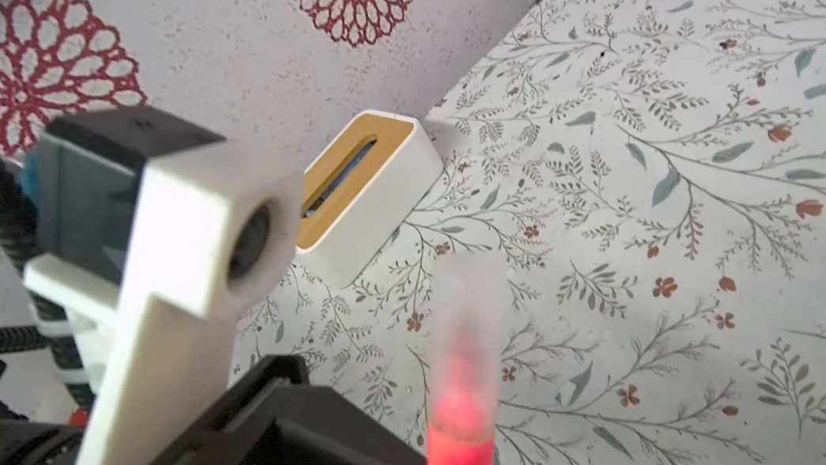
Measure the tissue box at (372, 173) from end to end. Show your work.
Actual span: about 18.2 cm
Edges: (299, 263), (417, 119)
Span in pixels = sqrt((417 - 299)^2 + (263 - 119)^2) = 186 px
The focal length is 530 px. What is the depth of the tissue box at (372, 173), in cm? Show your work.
Distance = focal length * actual span / span in pixels = 530 * 18.2 / 186 = 51.9 cm
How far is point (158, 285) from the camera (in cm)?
10.8
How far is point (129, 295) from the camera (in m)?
0.110
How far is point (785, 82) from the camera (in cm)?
43.1
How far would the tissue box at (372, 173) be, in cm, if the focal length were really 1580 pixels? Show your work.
Distance = focal length * actual span / span in pixels = 1580 * 18.2 / 186 = 154.6 cm
